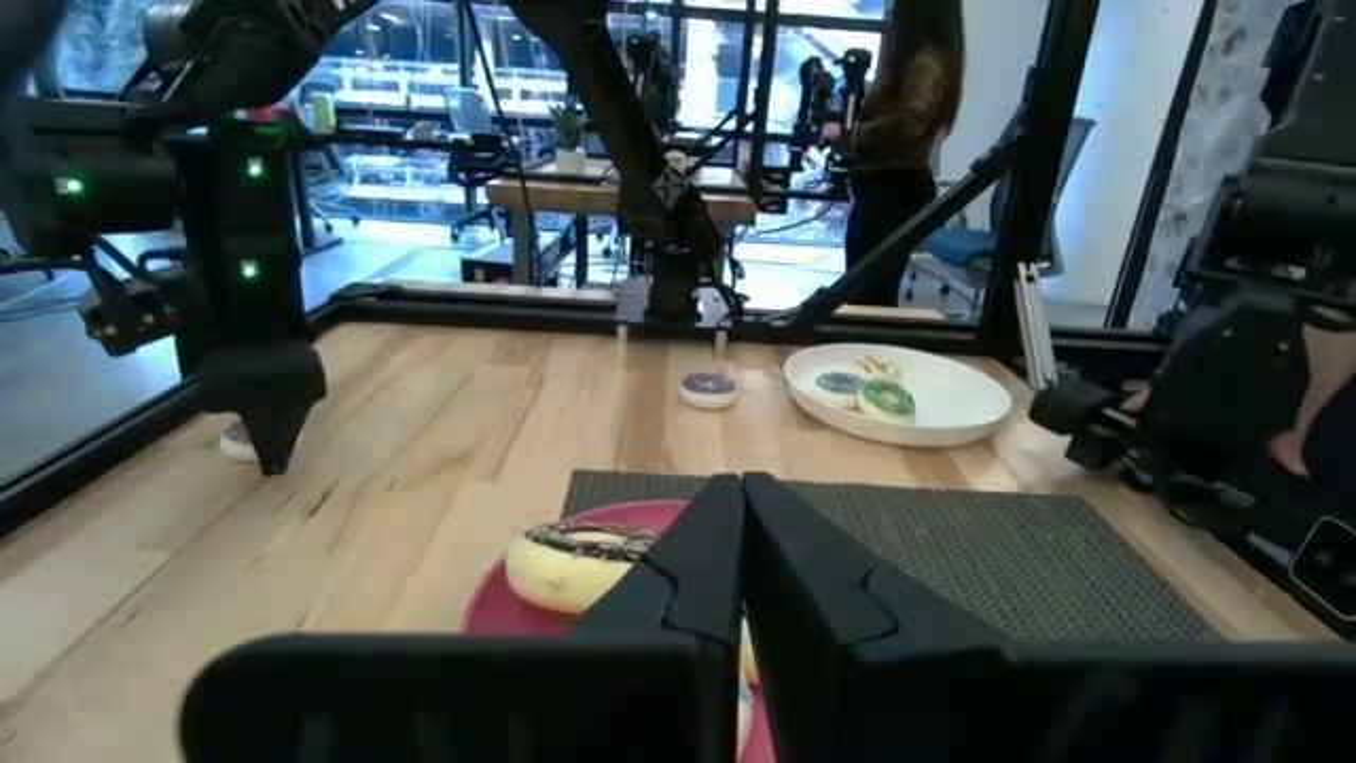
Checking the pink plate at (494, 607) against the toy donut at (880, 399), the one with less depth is the pink plate.
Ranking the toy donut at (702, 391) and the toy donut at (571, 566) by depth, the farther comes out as the toy donut at (702, 391).
